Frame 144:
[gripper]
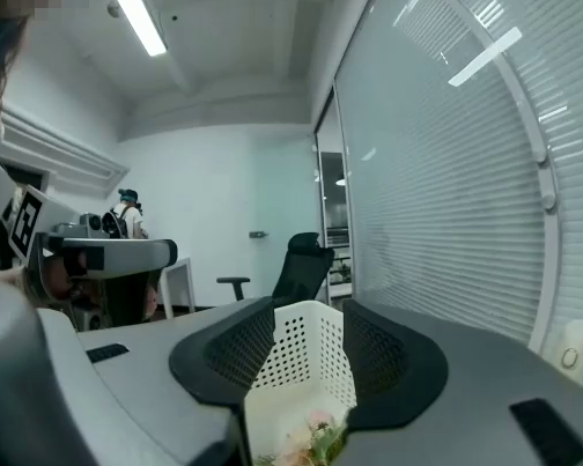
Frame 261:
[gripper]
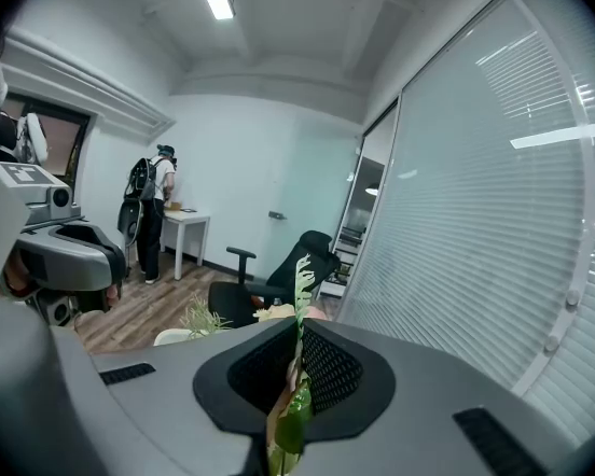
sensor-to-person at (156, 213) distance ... 1.32m
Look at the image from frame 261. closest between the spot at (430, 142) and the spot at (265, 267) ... The spot at (430, 142)
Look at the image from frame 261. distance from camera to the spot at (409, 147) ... 0.80m
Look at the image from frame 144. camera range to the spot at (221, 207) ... 2.10m
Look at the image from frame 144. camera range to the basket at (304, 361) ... 0.35m
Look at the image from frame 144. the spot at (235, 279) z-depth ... 1.27m
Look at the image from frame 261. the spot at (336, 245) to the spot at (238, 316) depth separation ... 1.26m
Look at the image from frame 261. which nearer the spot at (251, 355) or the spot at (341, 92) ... The spot at (251, 355)
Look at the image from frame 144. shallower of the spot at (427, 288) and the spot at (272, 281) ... The spot at (427, 288)
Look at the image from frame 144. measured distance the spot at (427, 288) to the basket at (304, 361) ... 0.52m
